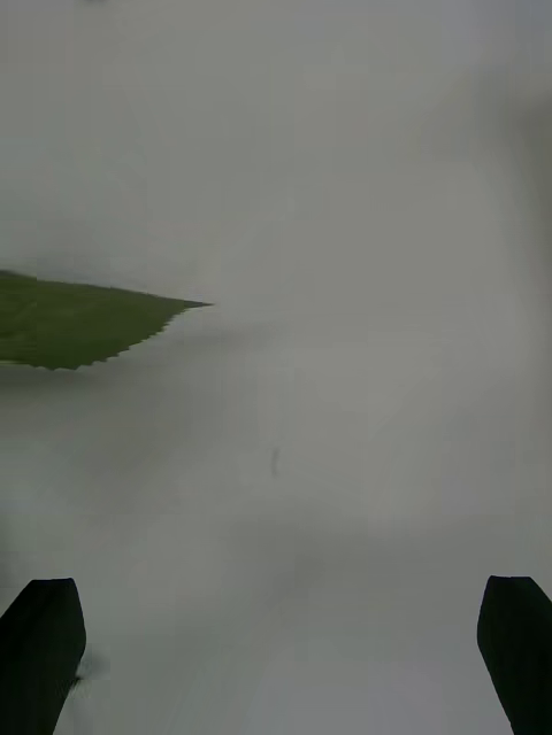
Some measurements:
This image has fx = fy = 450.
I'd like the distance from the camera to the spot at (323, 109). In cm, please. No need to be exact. 15
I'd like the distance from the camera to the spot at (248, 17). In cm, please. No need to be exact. 15
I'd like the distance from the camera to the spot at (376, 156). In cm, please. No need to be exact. 15
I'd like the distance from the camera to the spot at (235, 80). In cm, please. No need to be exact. 15
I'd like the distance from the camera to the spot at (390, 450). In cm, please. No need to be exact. 17
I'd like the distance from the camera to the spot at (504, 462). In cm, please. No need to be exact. 17
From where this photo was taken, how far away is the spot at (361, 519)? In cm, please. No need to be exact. 18
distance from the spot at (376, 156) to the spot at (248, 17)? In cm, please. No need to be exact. 6
